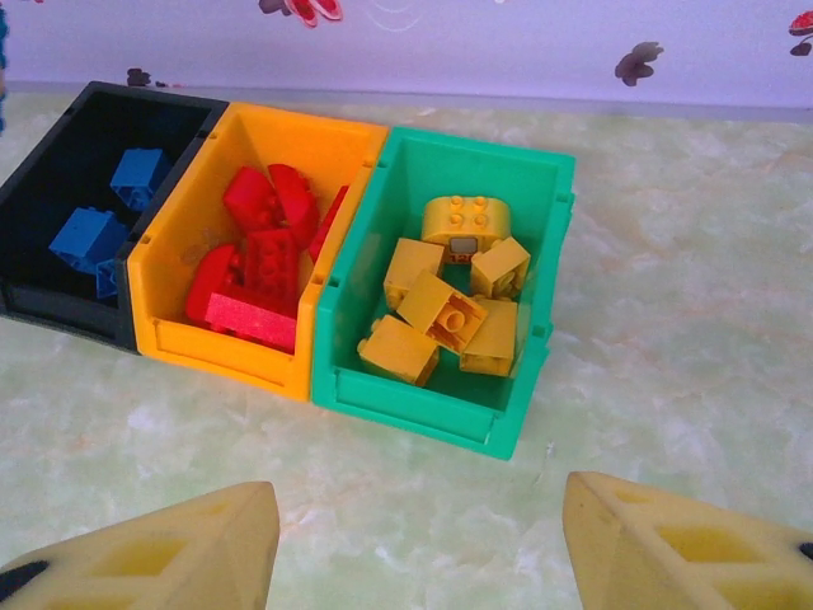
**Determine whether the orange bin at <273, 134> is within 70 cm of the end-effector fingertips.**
Yes

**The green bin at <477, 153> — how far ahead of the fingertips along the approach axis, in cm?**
25.5

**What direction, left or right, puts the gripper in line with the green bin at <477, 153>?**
right

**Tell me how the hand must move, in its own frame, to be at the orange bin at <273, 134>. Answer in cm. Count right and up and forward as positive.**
-9.9, 3.6, 30.0

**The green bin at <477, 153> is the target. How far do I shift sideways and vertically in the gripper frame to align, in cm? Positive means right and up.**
4.0, 2.9

